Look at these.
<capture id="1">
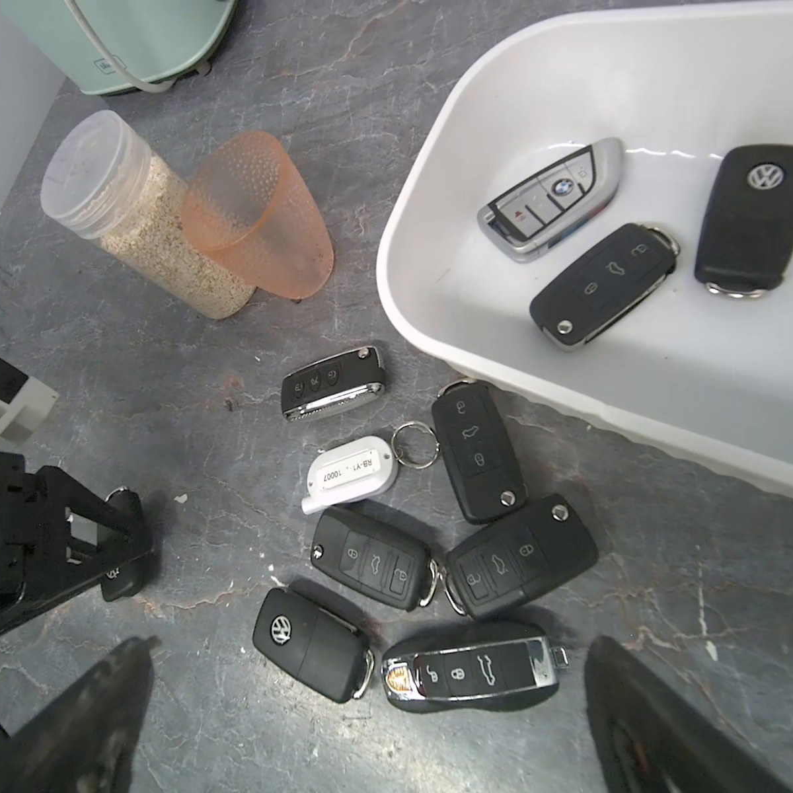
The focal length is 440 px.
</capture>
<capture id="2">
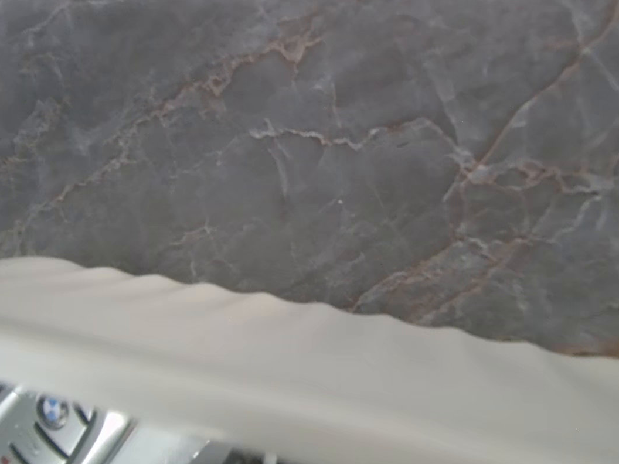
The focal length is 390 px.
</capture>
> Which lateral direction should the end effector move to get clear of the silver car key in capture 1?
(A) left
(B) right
(A) left
